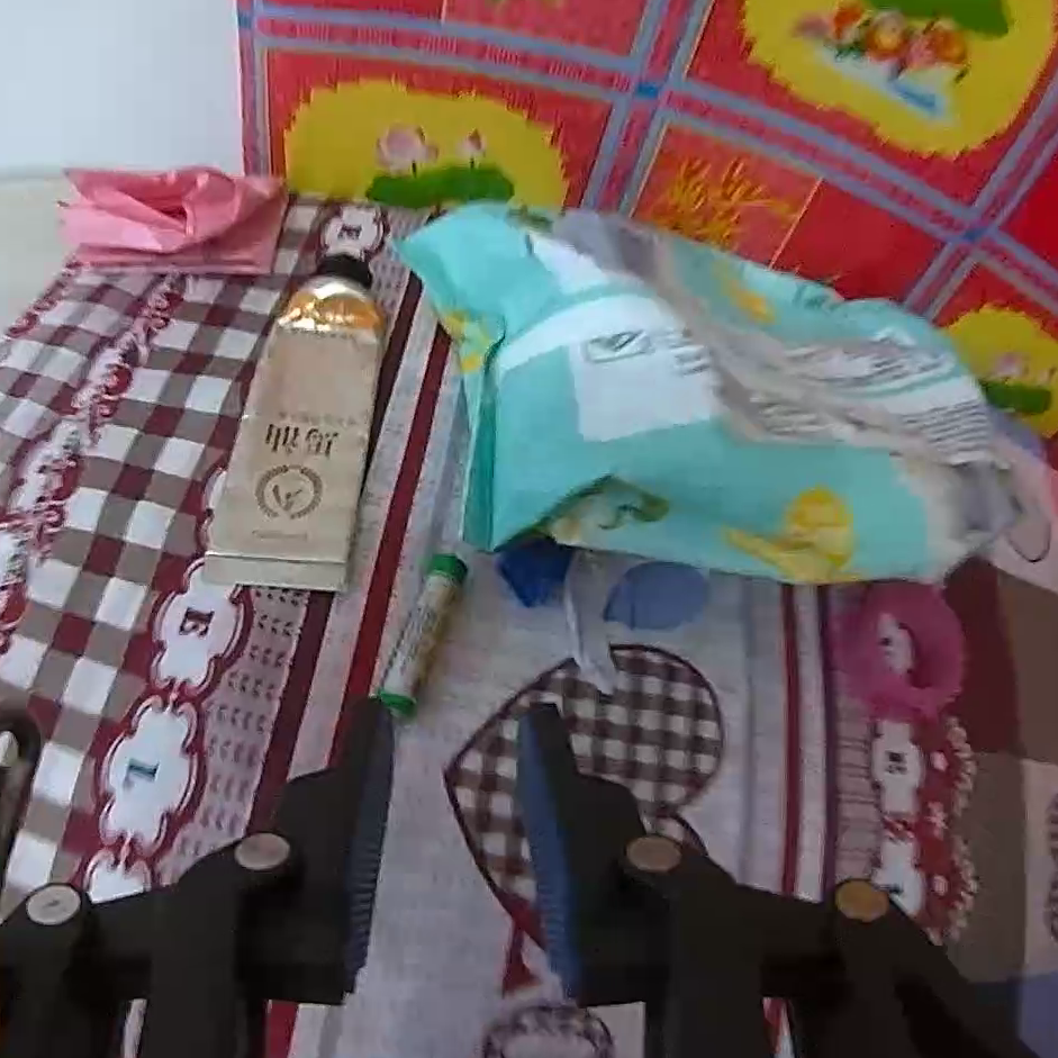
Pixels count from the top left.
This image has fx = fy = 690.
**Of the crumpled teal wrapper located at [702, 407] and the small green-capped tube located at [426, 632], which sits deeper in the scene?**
the small green-capped tube

